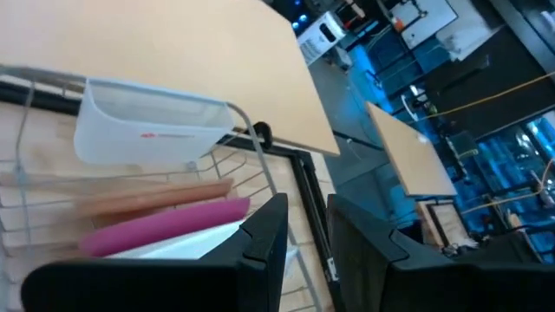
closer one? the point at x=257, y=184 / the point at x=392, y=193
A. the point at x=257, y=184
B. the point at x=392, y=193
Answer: A. the point at x=257, y=184
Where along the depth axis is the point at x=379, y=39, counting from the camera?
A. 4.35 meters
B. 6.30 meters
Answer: A. 4.35 meters
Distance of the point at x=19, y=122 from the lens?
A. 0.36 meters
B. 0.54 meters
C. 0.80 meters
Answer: A. 0.36 meters
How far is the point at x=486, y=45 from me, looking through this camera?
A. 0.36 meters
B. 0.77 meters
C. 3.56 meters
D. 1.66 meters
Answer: C. 3.56 meters
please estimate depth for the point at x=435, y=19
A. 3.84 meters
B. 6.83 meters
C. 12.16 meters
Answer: A. 3.84 meters
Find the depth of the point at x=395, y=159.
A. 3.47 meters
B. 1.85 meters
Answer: B. 1.85 meters
